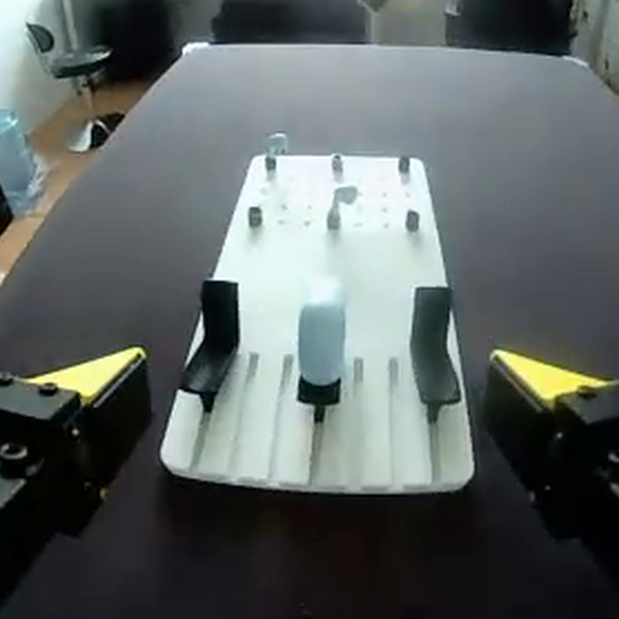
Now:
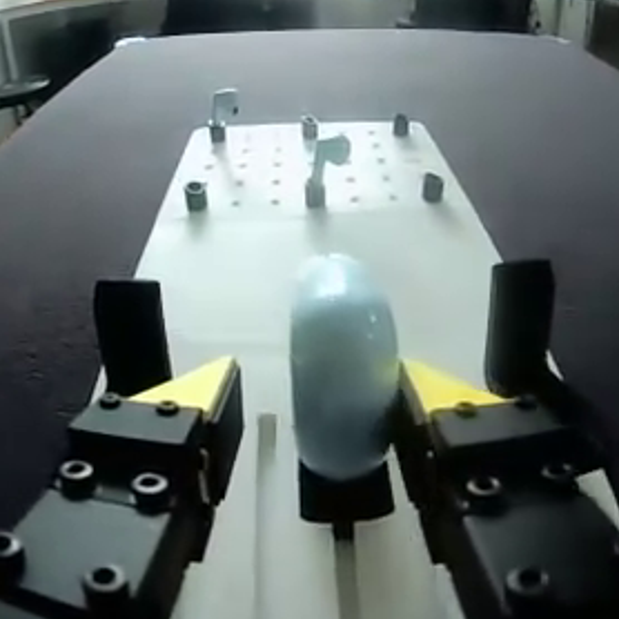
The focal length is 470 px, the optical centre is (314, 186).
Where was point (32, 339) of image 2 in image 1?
[148, 309]
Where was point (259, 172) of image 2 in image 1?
[298, 198]
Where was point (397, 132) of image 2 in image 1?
[401, 169]
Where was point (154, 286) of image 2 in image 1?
[234, 285]
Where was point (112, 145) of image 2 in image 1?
[191, 163]
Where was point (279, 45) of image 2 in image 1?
[325, 64]
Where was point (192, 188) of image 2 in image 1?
[252, 211]
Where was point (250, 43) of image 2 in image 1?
[300, 59]
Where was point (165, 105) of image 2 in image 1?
[230, 128]
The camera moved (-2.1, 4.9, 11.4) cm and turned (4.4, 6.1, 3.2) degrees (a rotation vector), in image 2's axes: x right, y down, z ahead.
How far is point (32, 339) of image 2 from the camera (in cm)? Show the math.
In image 1: (148, 309)
Lens distortion: too large to triangulate
Depth by eye ≈ 15.9 cm
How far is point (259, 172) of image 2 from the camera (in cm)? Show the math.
In image 1: (298, 198)
Lens distortion: small
With the camera's turn undone = (298, 198) rotated by (-4.4, -6.1, -3.2) degrees = (249, 237)
Disparity in y = 237 - 172 = 65 px
Pixels from centre = 237 - 186 = 51 px
Depth = (focal length * move down - pixels from centre * move ahead) / disparity = (470 * 4.9 - 51 * 11.4) / 65 = (2303 - 581.4) / 65 = 1721.6 / 65 = 26.5 cm
